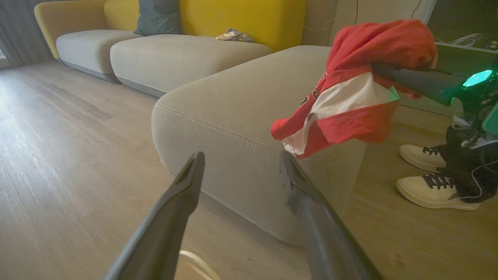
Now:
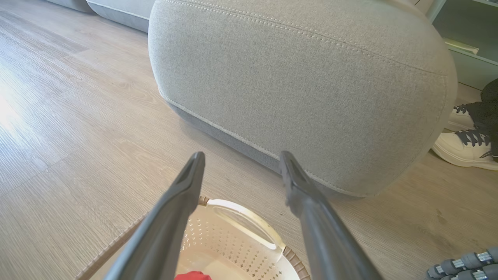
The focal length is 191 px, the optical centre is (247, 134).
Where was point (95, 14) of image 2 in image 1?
[121, 83]
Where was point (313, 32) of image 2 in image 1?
[241, 136]
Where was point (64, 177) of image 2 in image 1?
[89, 228]
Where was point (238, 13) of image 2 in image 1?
[200, 121]
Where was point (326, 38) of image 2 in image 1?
[248, 140]
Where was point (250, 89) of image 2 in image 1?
[212, 167]
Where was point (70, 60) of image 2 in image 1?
[100, 127]
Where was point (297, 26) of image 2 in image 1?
[233, 132]
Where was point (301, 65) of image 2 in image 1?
[237, 156]
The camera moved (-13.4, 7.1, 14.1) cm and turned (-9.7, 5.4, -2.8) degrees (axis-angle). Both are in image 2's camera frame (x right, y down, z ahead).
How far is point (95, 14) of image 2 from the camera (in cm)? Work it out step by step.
In image 1: (121, 83)
Lens distortion: too large to triangulate
Estimated depth ~ 119.4 cm
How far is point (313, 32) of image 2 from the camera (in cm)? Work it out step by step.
In image 1: (241, 136)
Lens distortion: small
Without the rotation = (241, 136) rotated by (9.7, -5.4, 2.8) degrees = (223, 103)
Shift in x = 223 - 313 = -90 px
Pixels from centre = 223 - 247 = -24 px
Depth = (focal length * move right - pixels from centre * move ahead) / shift = (191 * (-13.4) - (-24) * 14.1) / (-90) = (-2559.4 - (-338.4)) / (-90) = -2221 / (-90) = 24.7 cm
